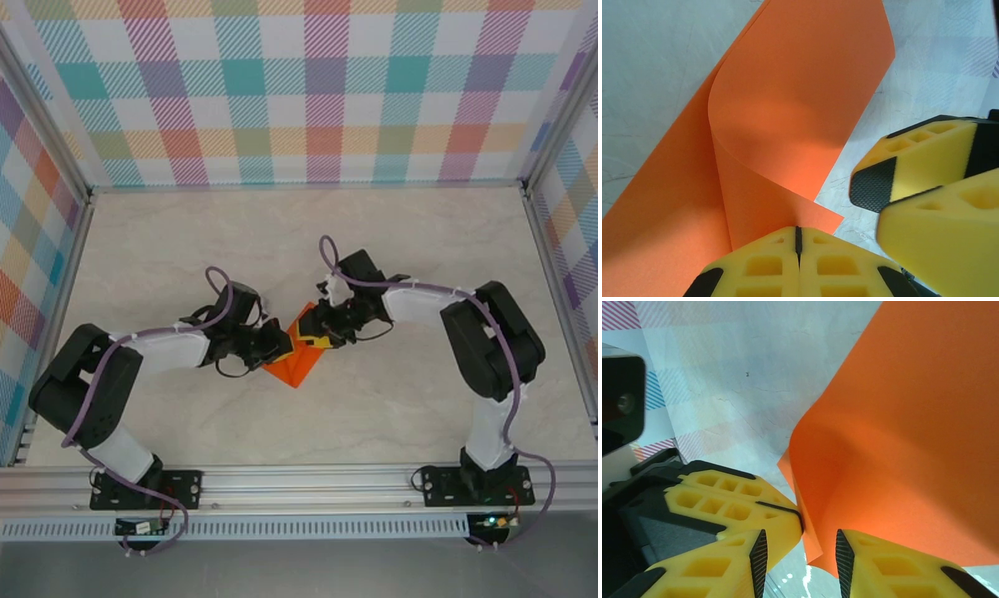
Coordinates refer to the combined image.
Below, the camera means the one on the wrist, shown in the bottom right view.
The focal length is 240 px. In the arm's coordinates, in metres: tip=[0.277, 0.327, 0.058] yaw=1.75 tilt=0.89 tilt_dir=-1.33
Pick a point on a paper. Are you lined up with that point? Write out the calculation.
Paper: at (816, 545)
Going straight down, the gripper lands at: (876, 491)
Offset right in the image ≈ -0.011 m
Offset up in the image ≈ -0.026 m
Image right, in the arm's axes = (cos(yaw), sin(yaw)) = (cos(1.75), sin(1.75)) = (-0.178, 0.984)
Image up, in the arm's axes = (-sin(yaw), cos(yaw)) = (-0.984, -0.178)
Move = offset right * image right + offset up * image up = -0.011 * (-0.178, 0.984) + (-0.026) * (-0.984, -0.178) = (0.028, -0.006) m
Target = tip + move = (0.277, 0.327) + (0.028, -0.006) = (0.305, 0.321) m
Distance to move = sqrt(0.028^2 + (-0.006)^2) = 0.029 m
Lined up (within 0.02 m)? 0.029 >= 0.02, so no
